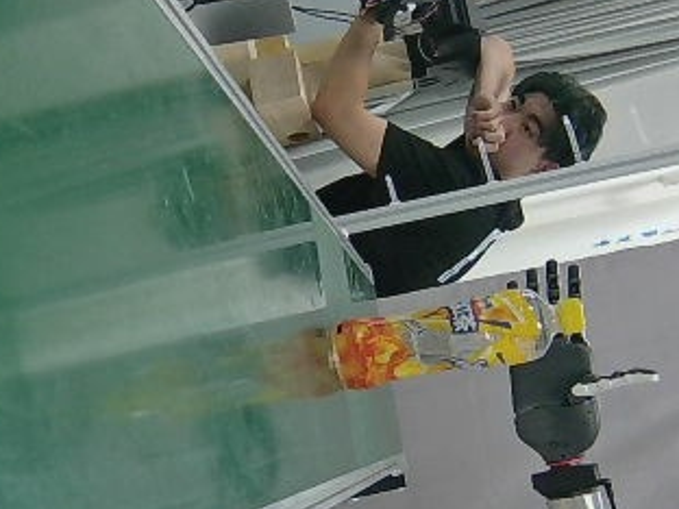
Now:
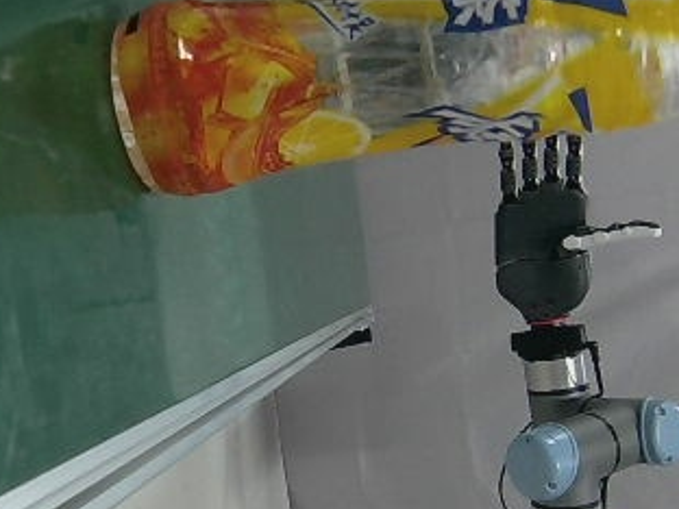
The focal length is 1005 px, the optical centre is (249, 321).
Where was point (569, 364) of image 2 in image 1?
[587, 500]
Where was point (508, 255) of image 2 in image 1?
[524, 403]
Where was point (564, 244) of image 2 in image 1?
[573, 392]
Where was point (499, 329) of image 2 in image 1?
[522, 472]
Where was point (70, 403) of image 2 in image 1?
[203, 496]
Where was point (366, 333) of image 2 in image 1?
[400, 479]
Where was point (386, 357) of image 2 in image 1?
[420, 502]
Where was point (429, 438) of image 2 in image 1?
out of view
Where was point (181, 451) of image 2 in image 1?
out of view
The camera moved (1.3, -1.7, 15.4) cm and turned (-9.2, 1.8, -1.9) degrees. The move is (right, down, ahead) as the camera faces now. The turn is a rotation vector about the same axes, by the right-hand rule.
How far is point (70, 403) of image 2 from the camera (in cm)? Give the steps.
In image 1: (203, 496)
Lens distortion: small
With the camera's turn undone = (203, 496) rotated by (9.2, -1.8, 1.9) degrees = (169, 331)
Parallax in x = 169 - 70 = 99 px
Pixels from centre = 169 - 249 = -80 px
Depth = (focal length · move right - pixels from centre · move ahead) / parallax = (1005 · 1.3 - (-80) · 15.4) / 99 = (1306.5 - (-1232)) / 99 = 2538.5 / 99 = 25.6 cm
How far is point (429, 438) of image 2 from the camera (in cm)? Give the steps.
In image 1: out of view, so can't triangulate
Estimated depth ≈ 158.3 cm
